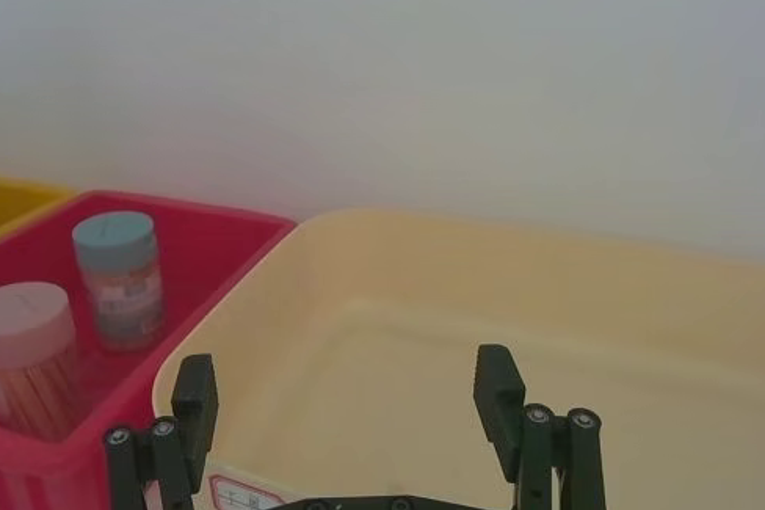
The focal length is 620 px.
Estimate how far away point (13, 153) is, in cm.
55.8
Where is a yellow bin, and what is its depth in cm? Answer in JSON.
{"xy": [2, 204], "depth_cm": 48.7}
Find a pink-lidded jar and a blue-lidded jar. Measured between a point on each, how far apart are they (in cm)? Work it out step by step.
Pink-lidded jar: pixel (21, 324), depth: about 28.6 cm
Blue-lidded jar: pixel (115, 244), depth: about 36.0 cm
Gap across the image: about 4.3 cm
Depth gap = 36.0 - 28.6 = 7.4 cm
Distance = sqrt(gap across the image^2 + depth gap^2) = sqrt(4.3^2 + 7.4^2) = 8.6 cm
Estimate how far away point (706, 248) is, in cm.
37.2
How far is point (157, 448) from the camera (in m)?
0.14
